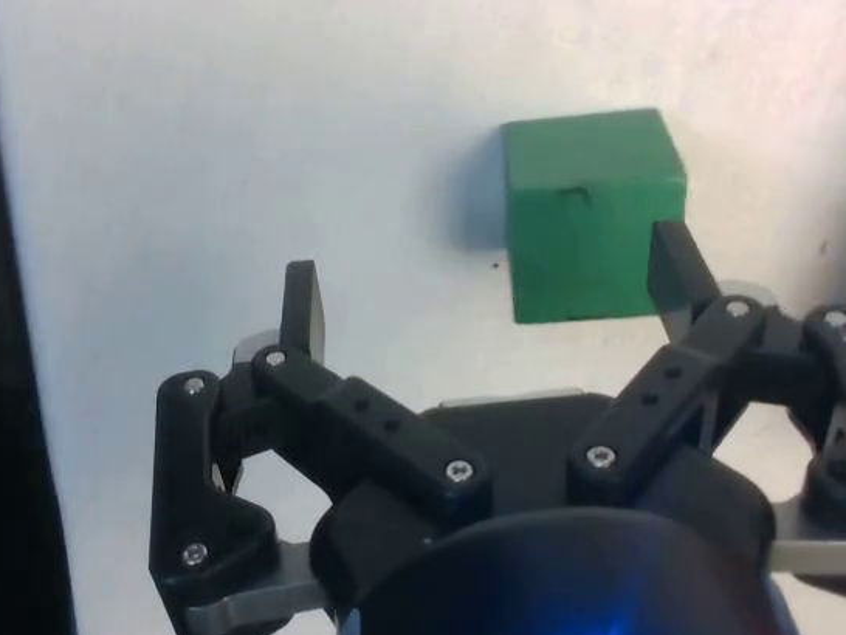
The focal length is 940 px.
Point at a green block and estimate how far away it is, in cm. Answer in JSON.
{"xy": [592, 178], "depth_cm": 27.5}
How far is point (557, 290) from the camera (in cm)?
29.5
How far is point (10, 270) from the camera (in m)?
1.328
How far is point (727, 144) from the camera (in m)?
0.314
